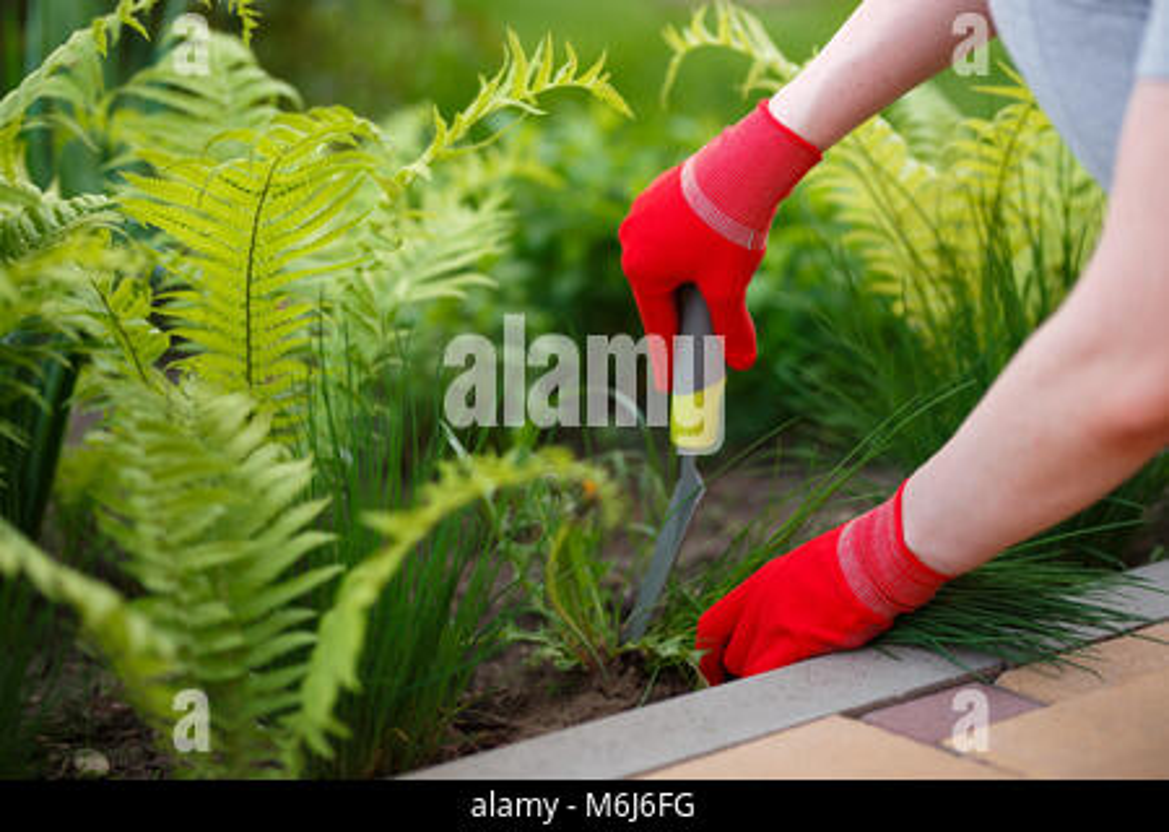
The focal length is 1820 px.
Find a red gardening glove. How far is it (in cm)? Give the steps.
Position in the image: (710, 232)
Opposite edges: (658, 388), (770, 113)
Size in the image = √((770 − 658)² + (388 − 113)²) = 297 px
Actual size ≈ 20.8 cm
Depth = focal length × actual size ÷ size in the image = 1820 × 20.8 ÷ 297 = 127.5 cm
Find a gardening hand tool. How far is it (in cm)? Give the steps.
Position in the image: (687, 440)
Opposite edges: (642, 635), (697, 289)
Size in the image = √((697 − 642)² + (635 − 289)²) = 350 px
Actual size ≈ 24.7 cm
Depth = focal length × actual size ÷ size in the image = 1820 × 24.7 ÷ 350 = 128.4 cm
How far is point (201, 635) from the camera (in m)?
1.01
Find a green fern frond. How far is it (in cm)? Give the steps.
Position in the image: (219, 555)
Opposite edges: (172, 388), (276, 768)
Size in the image = √((276 − 172)² + (768 − 388)²) = 394 px
Actual size ≈ 21.9 cm
Depth = focal length × actual size ÷ size in the image = 1820 × 21.9 ÷ 394 = 101.2 cm
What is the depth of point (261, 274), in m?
1.24
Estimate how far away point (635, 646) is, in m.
1.26
